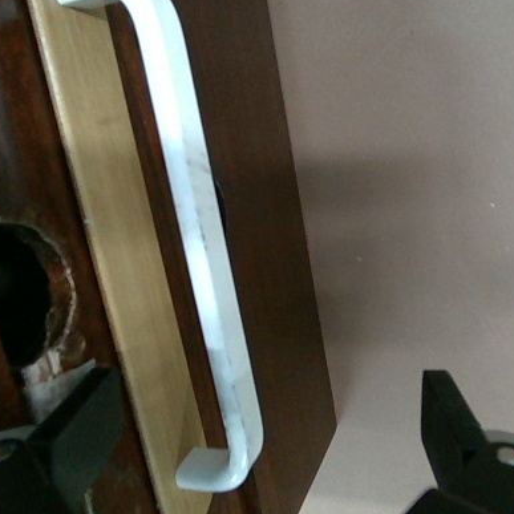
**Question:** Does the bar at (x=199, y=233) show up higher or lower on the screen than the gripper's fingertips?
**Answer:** higher

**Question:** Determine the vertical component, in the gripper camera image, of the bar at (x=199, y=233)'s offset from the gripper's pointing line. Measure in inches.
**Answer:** up by 2.2

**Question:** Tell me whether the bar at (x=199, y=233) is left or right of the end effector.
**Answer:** left

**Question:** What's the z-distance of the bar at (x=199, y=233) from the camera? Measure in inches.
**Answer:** 5.8

